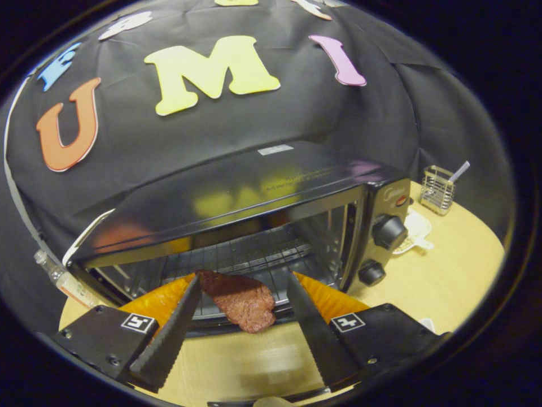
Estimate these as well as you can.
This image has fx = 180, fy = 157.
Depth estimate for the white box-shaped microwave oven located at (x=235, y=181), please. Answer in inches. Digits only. Not in view.
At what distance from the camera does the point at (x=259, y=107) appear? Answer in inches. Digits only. 16.9
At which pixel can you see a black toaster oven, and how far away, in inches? (x=247, y=192), 5.4 in
